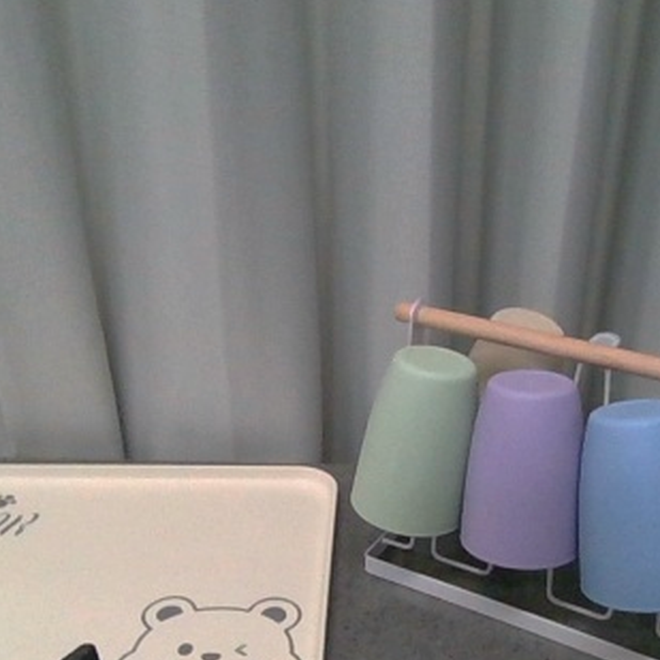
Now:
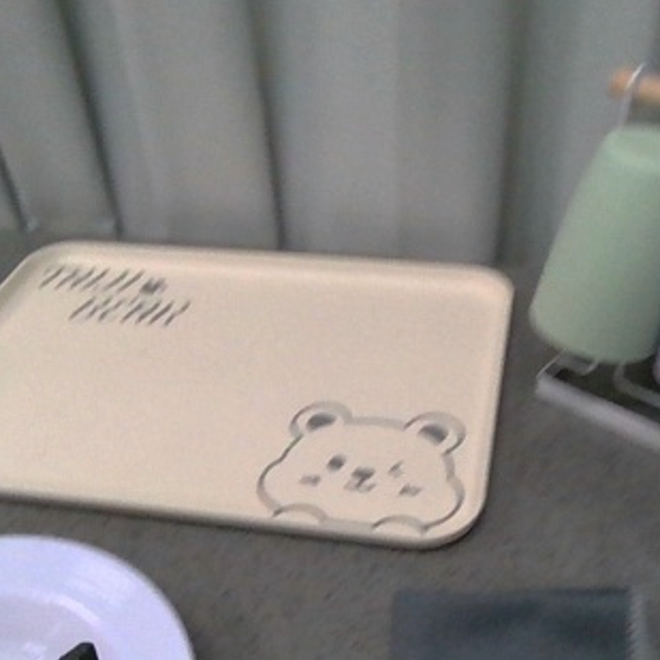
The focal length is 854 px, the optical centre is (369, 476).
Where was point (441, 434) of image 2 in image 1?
[280, 615]
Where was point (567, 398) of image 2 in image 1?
[391, 572]
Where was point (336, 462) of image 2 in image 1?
[184, 649]
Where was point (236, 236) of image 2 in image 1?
[82, 450]
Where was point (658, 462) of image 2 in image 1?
[474, 621]
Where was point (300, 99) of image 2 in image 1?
[138, 330]
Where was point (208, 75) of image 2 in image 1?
[53, 313]
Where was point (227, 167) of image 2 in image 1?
[72, 390]
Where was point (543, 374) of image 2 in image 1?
[369, 554]
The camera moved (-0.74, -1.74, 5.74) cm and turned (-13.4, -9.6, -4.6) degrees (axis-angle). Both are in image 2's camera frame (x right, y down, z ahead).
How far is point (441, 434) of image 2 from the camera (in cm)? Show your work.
Same point in image 1: (280, 615)
Lens distortion: small
Corrected for the turn = (280, 615) rotated by (13.4, 9.6, 4.6) degrees = (421, 412)
Shift in y = 412 - 434 = -22 px
Pixels from centre = 412 - 476 = -64 px
Depth = (focal length * move down - pixels from centre * move ahead) / shift = (854 * (-1.74) - (-64) * 5.74) / (-22) = (-1485.96 - (-367.36)) / (-22) = -1118.6 / (-22) = 50.8 cm
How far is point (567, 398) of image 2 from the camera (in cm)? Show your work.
Same point in image 1: (391, 572)
Lens distortion: small
Corrected for the turn = (391, 572) rotated by (13.4, 9.6, 4.6) degrees = (537, 378)
Shift in x = 537 - 567 = -30 px
Pixels from centre = 537 - 369 = 168 px
Depth = (focal length * move right - pixels from centre * move ahead) / shift = (854 * (-0.74) - 168 * 5.74) / (-30) = (-631.96 - 964.32) / (-30) = -1596.28 / (-30) = 53.2 cm
